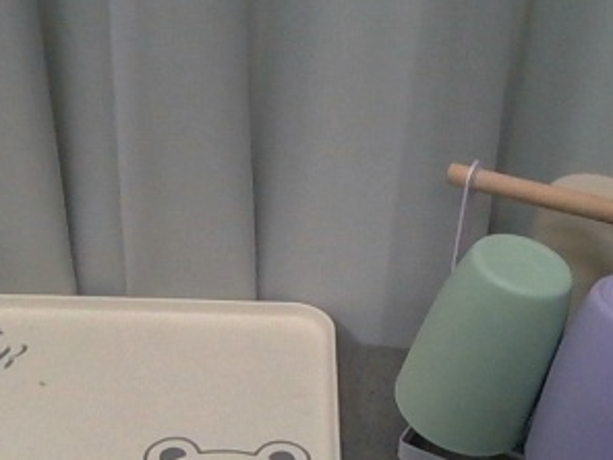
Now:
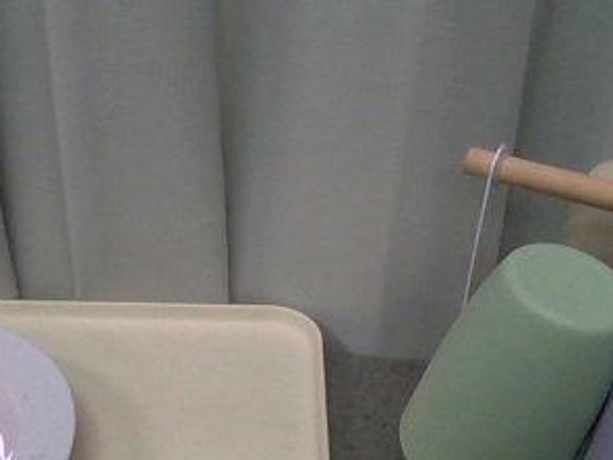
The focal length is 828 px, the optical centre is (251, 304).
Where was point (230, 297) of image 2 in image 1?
[258, 295]
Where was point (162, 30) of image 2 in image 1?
[205, 69]
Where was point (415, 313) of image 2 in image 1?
[413, 307]
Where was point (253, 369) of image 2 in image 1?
[276, 353]
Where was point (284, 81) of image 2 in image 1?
[304, 111]
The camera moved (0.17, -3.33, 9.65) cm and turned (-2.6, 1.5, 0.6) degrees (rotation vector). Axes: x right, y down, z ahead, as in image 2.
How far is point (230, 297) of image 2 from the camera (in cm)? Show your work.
Same point in image 1: (258, 295)
Lens distortion: small
Corrected for the turn = (258, 295) rotated by (2.6, -1.5, -0.6) degrees = (236, 257)
Shift in y = 257 - 297 = -40 px
Pixels from centre = 257 - 304 = -47 px
Depth = (focal length * move down - pixels from centre * move ahead) / shift = (828 * (-3.33) - (-47) * 9.65) / (-40) = (-2757.24 - (-453.55)) / (-40) = -2303.69 / (-40) = 57.6 cm
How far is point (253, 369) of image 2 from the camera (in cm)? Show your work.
Same point in image 1: (276, 353)
Lens distortion: small
Corrected for the turn = (276, 353) rotated by (2.6, -1.5, -0.6) degrees = (255, 315)
Shift in y = 315 - 369 = -54 px
Pixels from centre = 315 - 304 = 11 px
Depth = (focal length * move down - pixels from centre * move ahead) / shift = (828 * (-3.33) - 11 * 9.65) / (-54) = (-2757.24 - 106.15) / (-54) = -2863.39 / (-54) = 53.0 cm
